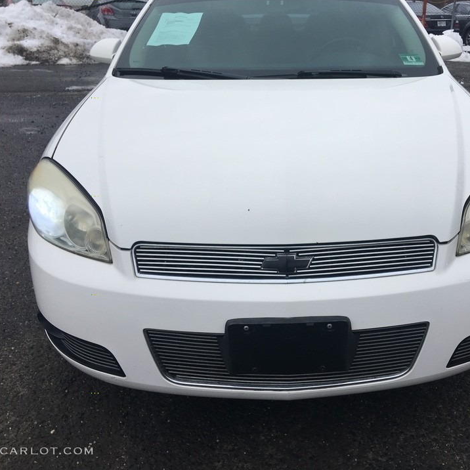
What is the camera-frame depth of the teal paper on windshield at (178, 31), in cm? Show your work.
Opposite edges: (147, 45), (202, 13)
Real size parallel to the image plane ≈ 32.2 cm
Size in the image = √((202 − 147)² + (45 − 13)²) = 64 px
Focal length ≈ 560 px
Depth = focal length × real size / size in the image = 560 × 32.2 / 64 = 281.8 cm
